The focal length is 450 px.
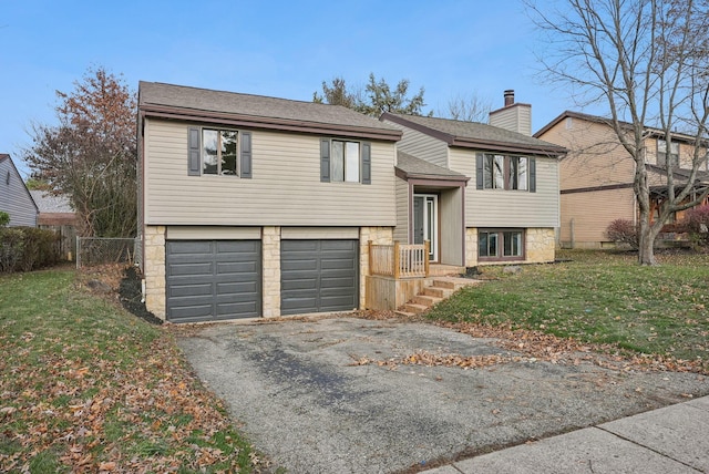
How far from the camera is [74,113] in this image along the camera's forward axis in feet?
80.2

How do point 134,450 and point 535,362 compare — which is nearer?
point 134,450

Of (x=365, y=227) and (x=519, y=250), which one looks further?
(x=519, y=250)

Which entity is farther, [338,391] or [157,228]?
[157,228]

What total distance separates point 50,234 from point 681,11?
2084 centimetres

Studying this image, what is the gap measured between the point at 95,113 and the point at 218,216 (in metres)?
18.2

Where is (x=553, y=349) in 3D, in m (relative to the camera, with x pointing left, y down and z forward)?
(-3.14, 1.77, 7.13)

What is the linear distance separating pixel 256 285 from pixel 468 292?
548 cm

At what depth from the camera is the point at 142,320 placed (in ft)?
31.4

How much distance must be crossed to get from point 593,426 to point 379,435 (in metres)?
1.92

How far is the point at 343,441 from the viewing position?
12.7ft

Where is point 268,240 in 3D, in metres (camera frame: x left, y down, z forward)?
(2.28, 0.10, 11.98)

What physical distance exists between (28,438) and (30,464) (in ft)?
1.46

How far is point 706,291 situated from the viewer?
344 inches

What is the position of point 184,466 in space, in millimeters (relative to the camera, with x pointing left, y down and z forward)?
(1213, 1640, 3225)

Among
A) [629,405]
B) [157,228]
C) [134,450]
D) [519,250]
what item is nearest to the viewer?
[134,450]

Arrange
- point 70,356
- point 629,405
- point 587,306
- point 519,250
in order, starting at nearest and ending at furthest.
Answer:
point 629,405, point 70,356, point 587,306, point 519,250

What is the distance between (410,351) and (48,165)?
2580cm

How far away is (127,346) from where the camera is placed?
6602mm

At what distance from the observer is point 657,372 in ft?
18.9

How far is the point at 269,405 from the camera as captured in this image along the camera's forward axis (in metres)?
4.83

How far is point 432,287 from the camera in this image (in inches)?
479

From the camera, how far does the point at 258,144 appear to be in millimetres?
11672
